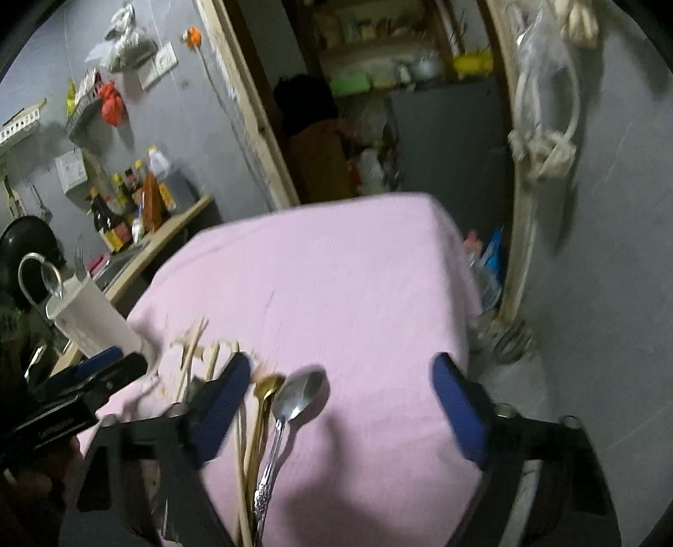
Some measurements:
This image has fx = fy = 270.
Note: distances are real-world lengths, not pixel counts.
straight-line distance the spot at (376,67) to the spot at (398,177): 846 millimeters
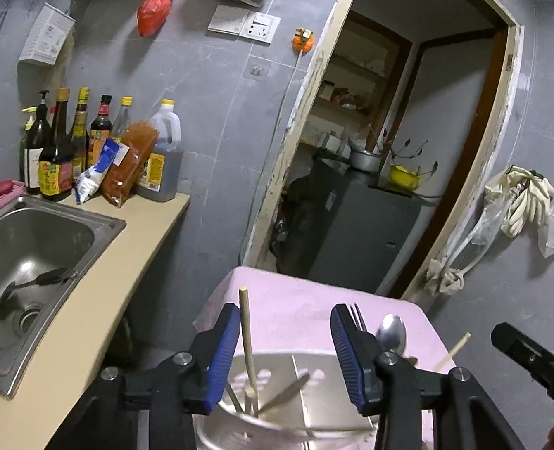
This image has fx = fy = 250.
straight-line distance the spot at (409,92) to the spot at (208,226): 1755 millimeters
